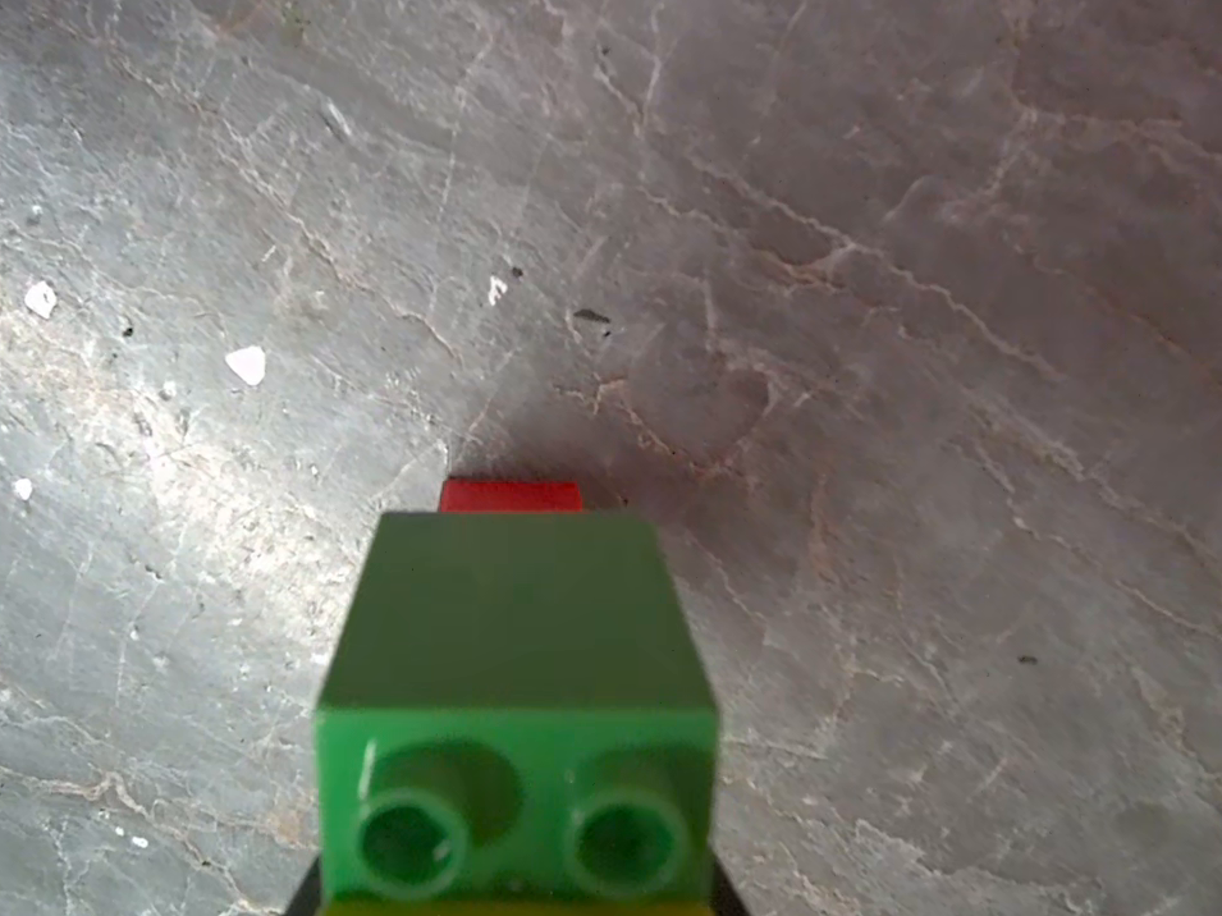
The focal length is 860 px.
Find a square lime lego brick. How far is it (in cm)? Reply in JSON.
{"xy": [517, 714], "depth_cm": 6.7}
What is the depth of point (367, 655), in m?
0.07
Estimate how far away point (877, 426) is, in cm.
20.1
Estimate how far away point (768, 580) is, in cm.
21.0
